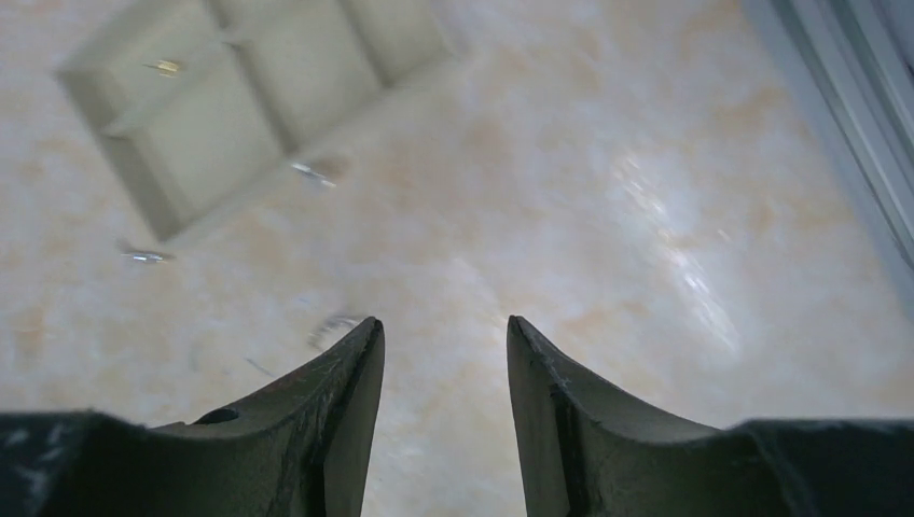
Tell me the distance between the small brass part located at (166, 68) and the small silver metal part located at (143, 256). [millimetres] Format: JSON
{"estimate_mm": 134}
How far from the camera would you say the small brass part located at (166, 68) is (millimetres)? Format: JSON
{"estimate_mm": 302}
